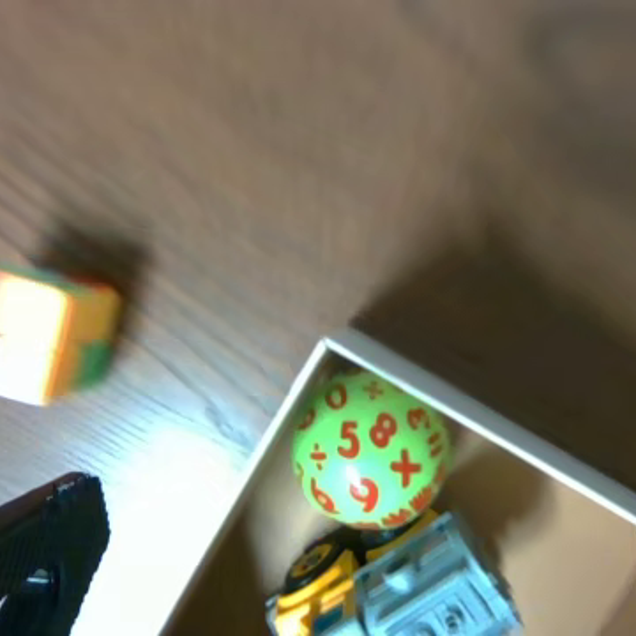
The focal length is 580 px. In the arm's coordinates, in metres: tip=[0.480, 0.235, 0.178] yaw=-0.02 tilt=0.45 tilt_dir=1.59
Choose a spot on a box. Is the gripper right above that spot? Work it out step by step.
Box: pixel (553, 514)
Going straight down, the gripper lands at: (376, 415)
Error right in the picture: about 0.085 m
Error up in the picture: about -0.057 m
Picture right, in the arm's axes = (cos(yaw), sin(yaw)) = (cos(-0.02), sin(-0.02)) = (1.000, -0.020)
Picture up, in the arm's axes = (-sin(yaw), cos(yaw)) = (0.020, 1.000)
Move = error right * picture right + error up * picture up = 0.085 * (1.000, -0.020) + (-0.057) * (0.020, 1.000) = (0.084, -0.059) m
Goal = tip + move = (0.480, 0.235) + (0.084, -0.059) = (0.564, 0.176) m
Distance to move = sqrt(0.084^2 + (-0.059)^2) = 0.103 m
Lined up (within 0.02 m)? 0.103 >= 0.02, so no
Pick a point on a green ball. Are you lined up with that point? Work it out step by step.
Green ball: pixel (371, 444)
Going straight down, the gripper lands at: (376, 415)
Error right in the picture: about -0.002 m
Error up in the picture: about -0.010 m
Picture right, in the arm's axes = (cos(yaw), sin(yaw)) = (cos(-0.02), sin(-0.02)) = (1.000, -0.020)
Picture up, in the arm's axes = (-sin(yaw), cos(yaw)) = (0.020, 1.000)
Move = error right * picture right + error up * picture up = -0.002 * (1.000, -0.020) + (-0.010) * (0.020, 1.000) = (-0.002, -0.010) m
Goal = tip + move = (0.480, 0.235) + (-0.002, -0.010) = (0.478, 0.225) m
Distance to move = sqrt((-0.002)^2 + (-0.010)^2) = 0.010 m
Lined up (within 0.02 m)? 0.010 < 0.02, so yes
